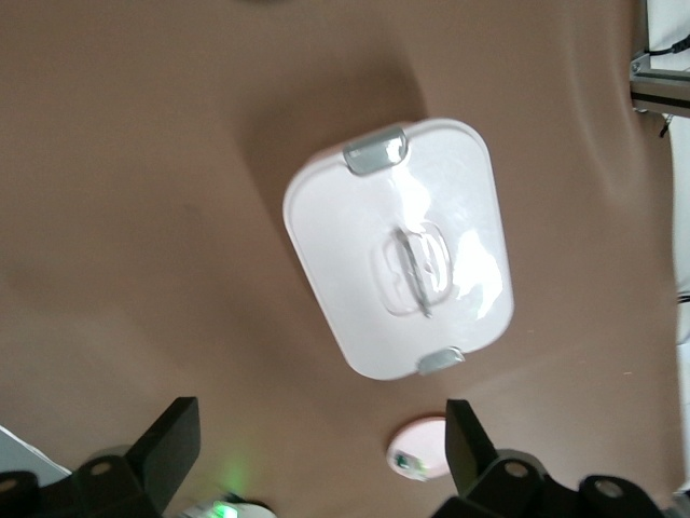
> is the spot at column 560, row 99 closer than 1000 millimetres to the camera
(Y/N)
Y.
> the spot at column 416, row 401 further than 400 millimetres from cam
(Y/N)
Y.
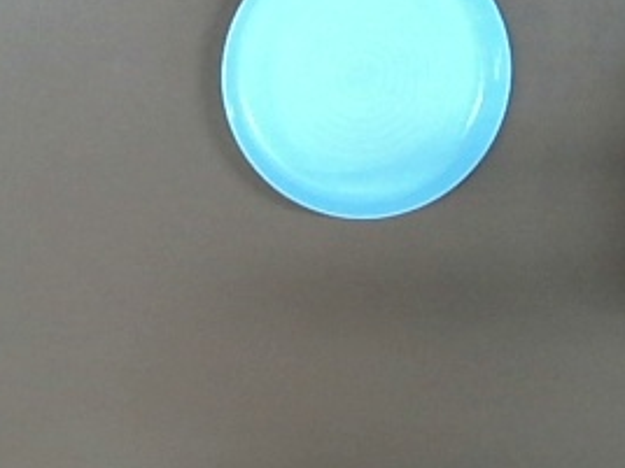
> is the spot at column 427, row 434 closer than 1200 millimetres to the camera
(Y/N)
Y.
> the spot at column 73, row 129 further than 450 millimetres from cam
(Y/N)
Y.
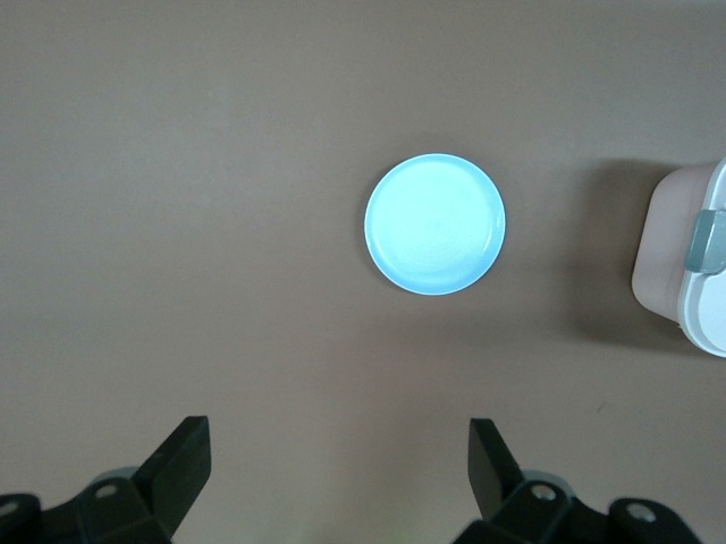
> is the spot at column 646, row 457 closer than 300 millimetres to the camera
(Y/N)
N.
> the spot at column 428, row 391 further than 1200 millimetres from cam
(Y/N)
N.
